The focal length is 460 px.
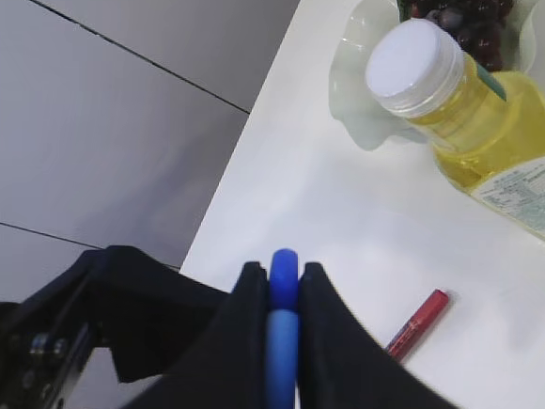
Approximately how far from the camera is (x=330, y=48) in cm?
59.9

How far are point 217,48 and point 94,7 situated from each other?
0.264 metres

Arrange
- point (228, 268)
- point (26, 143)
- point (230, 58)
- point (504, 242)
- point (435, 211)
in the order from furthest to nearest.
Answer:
point (230, 58) → point (26, 143) → point (228, 268) → point (435, 211) → point (504, 242)

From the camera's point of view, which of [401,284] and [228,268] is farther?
[228,268]

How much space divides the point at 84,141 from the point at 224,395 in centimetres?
99.8

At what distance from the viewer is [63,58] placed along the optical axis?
899 millimetres

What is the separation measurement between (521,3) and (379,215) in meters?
0.221

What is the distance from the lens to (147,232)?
1.119 metres

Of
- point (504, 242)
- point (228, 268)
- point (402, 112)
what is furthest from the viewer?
point (228, 268)

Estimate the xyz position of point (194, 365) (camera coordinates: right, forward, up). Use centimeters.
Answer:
(-1.2, 7.6, -2.5)

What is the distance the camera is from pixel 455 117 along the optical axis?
0.686 feet

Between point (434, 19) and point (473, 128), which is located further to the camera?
point (434, 19)

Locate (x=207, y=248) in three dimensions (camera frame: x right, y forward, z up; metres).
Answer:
(-0.097, 0.692, -0.065)

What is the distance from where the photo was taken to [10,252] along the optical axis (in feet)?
3.252

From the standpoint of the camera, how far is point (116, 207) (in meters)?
1.058

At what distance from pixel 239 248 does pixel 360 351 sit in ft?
1.810

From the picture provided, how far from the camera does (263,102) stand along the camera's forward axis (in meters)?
0.694

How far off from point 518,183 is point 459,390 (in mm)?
179

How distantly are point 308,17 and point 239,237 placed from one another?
0.338 meters

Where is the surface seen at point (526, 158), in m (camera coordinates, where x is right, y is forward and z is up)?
(0.124, 0.223, 0.023)

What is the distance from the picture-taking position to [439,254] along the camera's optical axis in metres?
0.384

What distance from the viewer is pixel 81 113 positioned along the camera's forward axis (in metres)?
0.950

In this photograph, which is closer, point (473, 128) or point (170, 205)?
point (473, 128)
